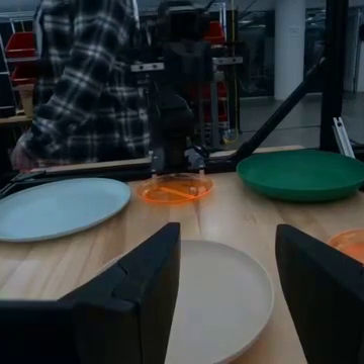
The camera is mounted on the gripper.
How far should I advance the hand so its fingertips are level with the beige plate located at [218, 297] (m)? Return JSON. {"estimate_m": 0.202}
